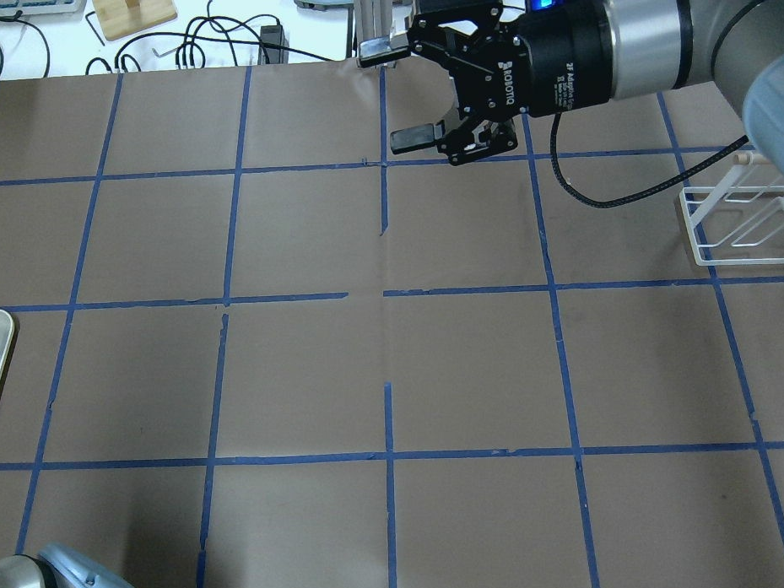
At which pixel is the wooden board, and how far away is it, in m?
(117, 18), 1.264 m
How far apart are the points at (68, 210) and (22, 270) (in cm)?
12.3
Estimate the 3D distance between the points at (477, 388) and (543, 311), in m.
0.15
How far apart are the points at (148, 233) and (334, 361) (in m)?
0.38
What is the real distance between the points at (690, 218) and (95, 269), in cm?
92.7
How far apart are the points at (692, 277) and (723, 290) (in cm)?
4.6
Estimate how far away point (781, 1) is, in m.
0.34
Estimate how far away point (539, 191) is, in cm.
94.5
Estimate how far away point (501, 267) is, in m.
0.90
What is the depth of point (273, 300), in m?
0.89
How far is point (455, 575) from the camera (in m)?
0.72
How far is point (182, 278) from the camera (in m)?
0.91
